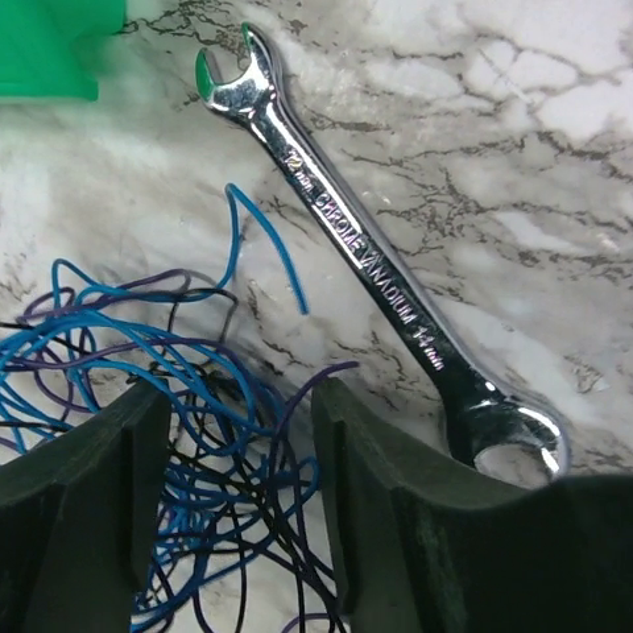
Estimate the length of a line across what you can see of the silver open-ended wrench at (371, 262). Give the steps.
Real size: about 13.8 cm
Edges: (206, 50), (513, 443)
Apparent size = sqrt((513 - 206)^2 + (443 - 50)^2) = 499 px
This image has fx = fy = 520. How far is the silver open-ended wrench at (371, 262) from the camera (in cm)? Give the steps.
Depth = focal length * real size / apparent size = 520 * 13.8 / 499 = 14.4 cm
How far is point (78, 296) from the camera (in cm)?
18.3
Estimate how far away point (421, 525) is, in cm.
5.0
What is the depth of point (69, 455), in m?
0.087
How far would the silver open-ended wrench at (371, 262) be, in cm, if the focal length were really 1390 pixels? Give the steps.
Depth = focal length * real size / apparent size = 1390 * 13.8 / 499 = 38.4 cm
